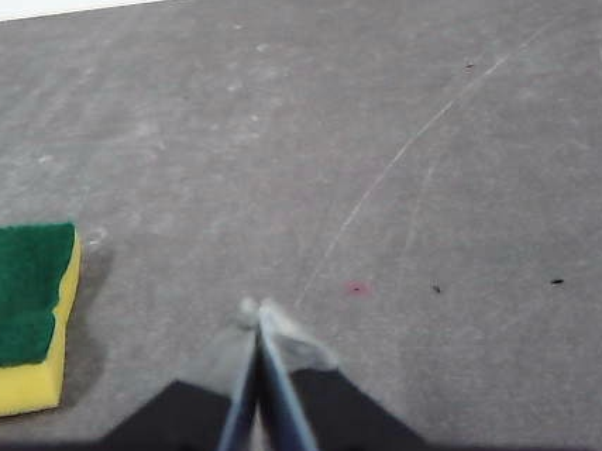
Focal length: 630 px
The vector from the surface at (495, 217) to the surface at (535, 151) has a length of 72 mm.
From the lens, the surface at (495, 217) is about 347 mm away.
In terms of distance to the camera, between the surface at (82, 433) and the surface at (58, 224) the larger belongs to the surface at (58, 224).
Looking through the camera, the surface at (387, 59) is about 532 mm away.
